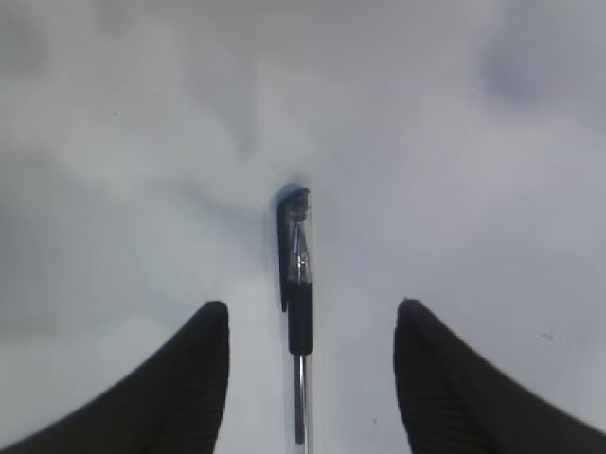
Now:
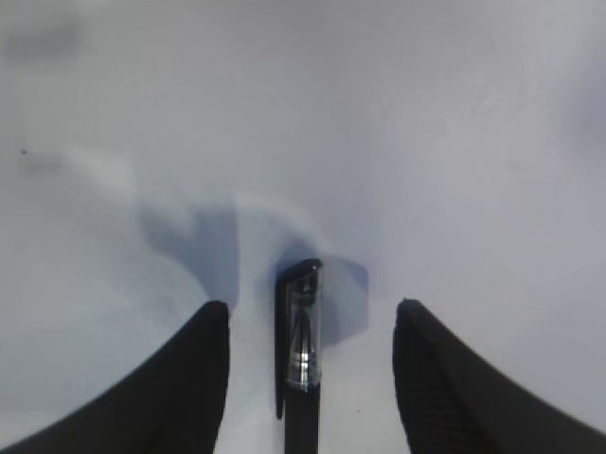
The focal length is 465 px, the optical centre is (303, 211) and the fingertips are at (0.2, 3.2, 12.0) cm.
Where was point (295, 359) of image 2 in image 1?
[294, 261]
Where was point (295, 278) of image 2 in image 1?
[291, 200]
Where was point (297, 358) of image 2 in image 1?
[295, 260]
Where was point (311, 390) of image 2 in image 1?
[306, 284]
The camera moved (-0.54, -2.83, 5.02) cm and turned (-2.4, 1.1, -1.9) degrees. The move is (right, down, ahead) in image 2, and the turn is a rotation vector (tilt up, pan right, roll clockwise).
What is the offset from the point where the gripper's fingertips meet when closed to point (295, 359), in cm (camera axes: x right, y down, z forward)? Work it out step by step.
Same point in image 1: (294, 261)
Lens distortion: small
Corrected for the turn = (294, 261) rotated by (2.4, -1.1, 1.9) degrees = (284, 241)
Disparity in y = 241 − 359 = -118 px
Pixels from centre = 241 − 211 = 30 px
Depth = (focal length × move down − pixels from centre × move ahead) ÷ disparity = (465 × (-2.83) − 30 × 5.02) ÷ (-118) = (-1315.95 − 150.6) ÷ (-118) = -1466.55 ÷ (-118) = 12.4 cm
Right of the camera = (x − centre x) × depth ÷ focal length = (295 − 303) × 12.4 ÷ 465 = -0.2 cm
Down from the camera = (y − centre y) × depth ÷ focal length = (359 − 211) × 12.4 ÷ 465 = 3.9 cm
From the fingertips = (right, down, depth) − fingertips = (-0.2, 3.9, 12.4) − (0.2, 3.2, 12.0) = (-0.4, 0.7, 0.4) cm
If I closed now, would that point be between the fingertips? yes
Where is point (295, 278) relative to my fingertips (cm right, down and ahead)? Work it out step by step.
Same point in image 1: (291, 200)
Lens distortion: small
Corrected for the turn = (291, 200) rotated by (2.4, -1.1, 1.9) degrees = (283, 180)
Disparity in y = 180 − 278 = -98 px
Pixels from centre = 180 − 211 = -31 px
Depth = (focal length × move down − pixels from centre × move ahead) ÷ disparity = (465 × (-2.83) − (-31) × 5.02) ÷ (-98) = (-1315.95 − (-155.62)) ÷ (-98) = -1160.33 ÷ (-98) = 11.8 cm
Right of the camera = (x − centre x) × depth ÷ focal length = (295 − 303) × 11.8 ÷ 465 = -0.2 cm
Down from the camera = (y − centre y) × depth ÷ focal length = (278 − 211) × 11.8 ÷ 465 = 1.7 cm
From the fingertips = (right, down, depth) − fingertips = (-0.2, 1.7, 11.8) − (0.2, 3.2, 12.0) = (-0.4, -1.5, -0.2) cm
If I closed now, would that point be between the fingertips? maybe
